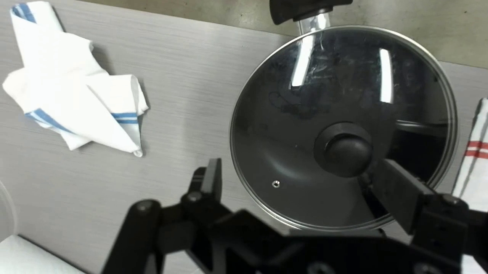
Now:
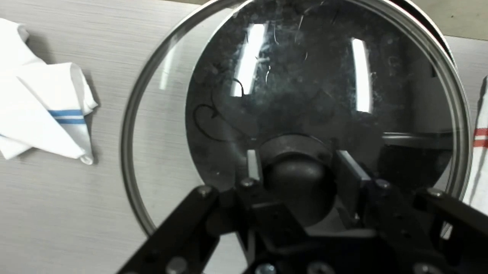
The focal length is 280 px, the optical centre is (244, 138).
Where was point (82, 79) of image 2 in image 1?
[138, 87]
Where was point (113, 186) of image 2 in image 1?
[158, 175]
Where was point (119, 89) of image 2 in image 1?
[167, 95]
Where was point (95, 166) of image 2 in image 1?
[143, 158]
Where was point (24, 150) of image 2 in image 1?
[85, 143]
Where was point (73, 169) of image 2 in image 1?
[124, 160]
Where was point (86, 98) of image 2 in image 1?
[140, 103]
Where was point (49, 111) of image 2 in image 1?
[112, 113]
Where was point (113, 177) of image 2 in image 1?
[158, 168]
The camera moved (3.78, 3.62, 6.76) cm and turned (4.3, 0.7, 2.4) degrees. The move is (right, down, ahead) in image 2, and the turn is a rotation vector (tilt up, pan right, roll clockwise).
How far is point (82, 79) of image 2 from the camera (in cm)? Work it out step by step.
Match in image 1: (138, 87)
Lens distortion: small
Without the rotation = (138, 87) rotated by (-4.3, -0.7, -2.4) degrees = (134, 113)
Disparity in x = 134 - 82 = 52 px
Pixels from centre = 134 - 244 = -110 px
Depth = (focal length * move right - pixels from centre * move ahead) / disparity = (280 * 3.78 - (-110) * 6.76) / 52 = (1058.4 - (-743.6)) / 52 = 1802 / 52 = 34.7 cm
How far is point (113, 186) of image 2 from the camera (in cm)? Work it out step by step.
Match in image 1: (158, 175)
Lens distortion: small
Without the rotation = (158, 175) rotated by (-4.3, -0.7, -2.4) degrees = (155, 201)
Disparity in x = 155 - 113 = 42 px
Pixels from centre = 155 - 244 = -89 px
Depth = (focal length * move right - pixels from centre * move ahead) / disparity = (280 * 3.78 - (-89) * 6.76) / 42 = (1058.4 - (-601.64)) / 42 = 1660.04 / 42 = 39.5 cm
